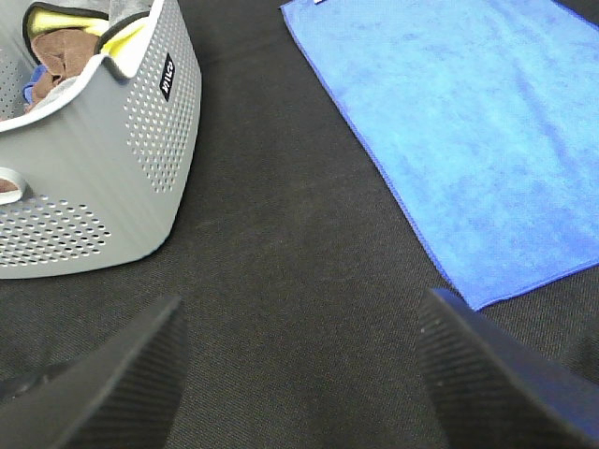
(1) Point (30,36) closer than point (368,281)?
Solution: No
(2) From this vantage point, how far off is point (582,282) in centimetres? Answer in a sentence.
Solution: It's about 37.1 centimeters away.
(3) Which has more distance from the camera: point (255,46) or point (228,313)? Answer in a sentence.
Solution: It would be point (255,46).
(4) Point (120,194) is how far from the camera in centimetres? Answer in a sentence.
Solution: Its depth is about 36.6 centimeters.
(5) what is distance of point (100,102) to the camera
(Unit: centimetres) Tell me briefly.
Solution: 32.7 centimeters from the camera.
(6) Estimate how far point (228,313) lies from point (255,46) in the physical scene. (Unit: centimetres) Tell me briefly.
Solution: roughly 40.6 centimeters
